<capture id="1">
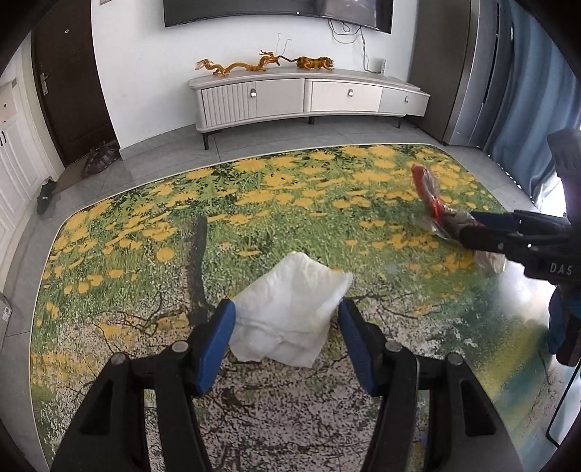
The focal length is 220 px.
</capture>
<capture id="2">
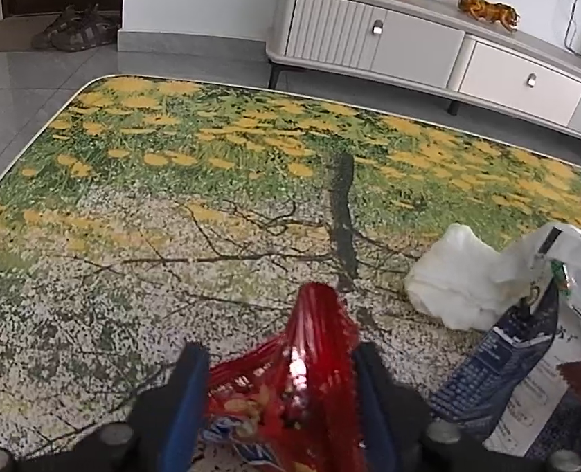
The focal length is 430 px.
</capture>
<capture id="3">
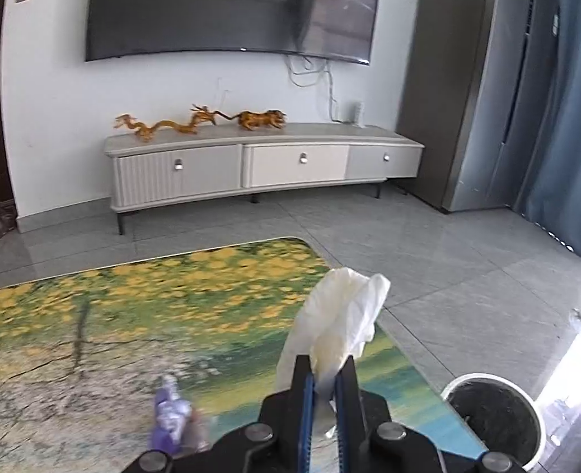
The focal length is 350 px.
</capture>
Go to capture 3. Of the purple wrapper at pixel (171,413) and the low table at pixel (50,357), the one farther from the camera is the low table.
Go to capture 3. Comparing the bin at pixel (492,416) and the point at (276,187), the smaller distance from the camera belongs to the bin at pixel (492,416).
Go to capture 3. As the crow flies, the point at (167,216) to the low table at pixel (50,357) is 54.7 in.
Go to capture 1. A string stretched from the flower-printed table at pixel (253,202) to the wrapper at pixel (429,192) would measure 6.0 in.
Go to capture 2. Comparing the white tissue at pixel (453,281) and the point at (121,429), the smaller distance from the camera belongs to the point at (121,429).
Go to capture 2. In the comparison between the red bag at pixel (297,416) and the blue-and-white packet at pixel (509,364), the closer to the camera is the red bag.
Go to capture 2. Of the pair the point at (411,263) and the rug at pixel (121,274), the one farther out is the point at (411,263).
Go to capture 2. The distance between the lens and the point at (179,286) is 7.3 in.
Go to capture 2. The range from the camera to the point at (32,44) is 57.4 in.
